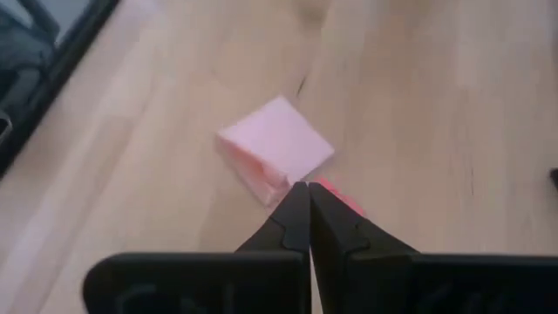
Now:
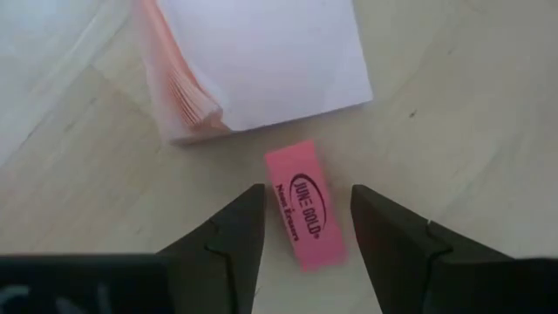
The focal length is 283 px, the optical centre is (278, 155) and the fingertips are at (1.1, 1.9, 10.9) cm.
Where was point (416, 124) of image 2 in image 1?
[358, 155]
